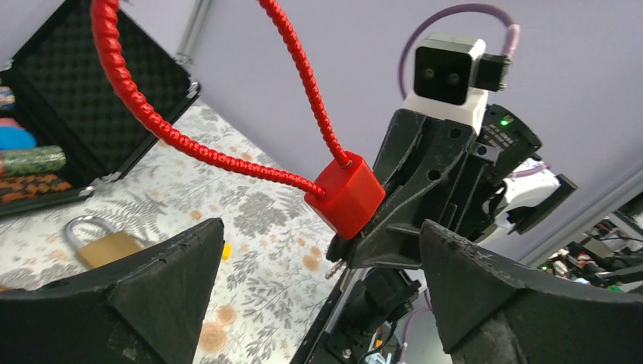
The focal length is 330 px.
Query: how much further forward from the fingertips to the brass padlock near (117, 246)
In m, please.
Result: 0.140 metres
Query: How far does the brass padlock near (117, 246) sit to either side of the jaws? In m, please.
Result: Left: 0.282 metres
